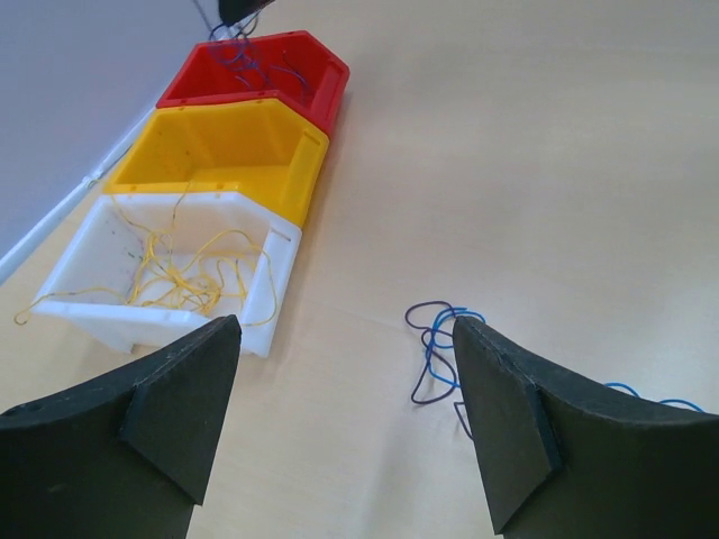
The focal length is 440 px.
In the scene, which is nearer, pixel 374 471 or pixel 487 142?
pixel 374 471

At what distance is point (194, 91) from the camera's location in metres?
0.489

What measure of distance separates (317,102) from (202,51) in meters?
0.164

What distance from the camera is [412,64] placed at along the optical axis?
54.1 centimetres

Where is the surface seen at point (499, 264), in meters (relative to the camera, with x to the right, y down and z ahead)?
(0.114, -0.009, 0.365)

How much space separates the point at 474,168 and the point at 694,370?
0.244 meters

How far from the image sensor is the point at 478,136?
1.478 ft

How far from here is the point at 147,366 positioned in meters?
0.098

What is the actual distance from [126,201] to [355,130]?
249mm

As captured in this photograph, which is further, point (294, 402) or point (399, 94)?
point (399, 94)

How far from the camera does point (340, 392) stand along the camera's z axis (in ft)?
1.087

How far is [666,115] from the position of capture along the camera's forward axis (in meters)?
0.417

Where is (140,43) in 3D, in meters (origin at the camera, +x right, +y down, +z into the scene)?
(-0.293, -0.307, 0.574)

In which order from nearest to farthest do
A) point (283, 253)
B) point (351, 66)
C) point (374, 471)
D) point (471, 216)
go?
point (374, 471) < point (283, 253) < point (471, 216) < point (351, 66)

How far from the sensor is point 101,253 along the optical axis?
14.82 inches

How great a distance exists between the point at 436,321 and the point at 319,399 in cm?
10.8

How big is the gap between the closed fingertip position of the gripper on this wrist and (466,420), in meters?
0.192

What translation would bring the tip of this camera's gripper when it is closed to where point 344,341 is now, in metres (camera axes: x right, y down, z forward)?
(-0.009, 0.037, 0.205)

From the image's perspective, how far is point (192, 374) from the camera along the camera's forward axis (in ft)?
0.354

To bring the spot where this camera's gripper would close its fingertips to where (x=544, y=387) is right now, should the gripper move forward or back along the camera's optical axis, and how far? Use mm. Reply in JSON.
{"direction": "back", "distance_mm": 67}

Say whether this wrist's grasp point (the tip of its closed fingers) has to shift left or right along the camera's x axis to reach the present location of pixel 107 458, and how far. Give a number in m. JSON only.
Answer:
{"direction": "left", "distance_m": 0.037}

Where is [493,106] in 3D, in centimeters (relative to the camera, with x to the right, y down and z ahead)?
(14.1, -18.3, 47.2)

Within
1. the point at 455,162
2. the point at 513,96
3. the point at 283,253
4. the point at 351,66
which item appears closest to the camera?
the point at 283,253

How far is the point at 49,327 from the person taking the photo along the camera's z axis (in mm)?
423

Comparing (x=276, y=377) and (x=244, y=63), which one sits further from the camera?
(x=244, y=63)

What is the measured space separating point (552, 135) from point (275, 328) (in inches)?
12.79

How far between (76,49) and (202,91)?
161 mm
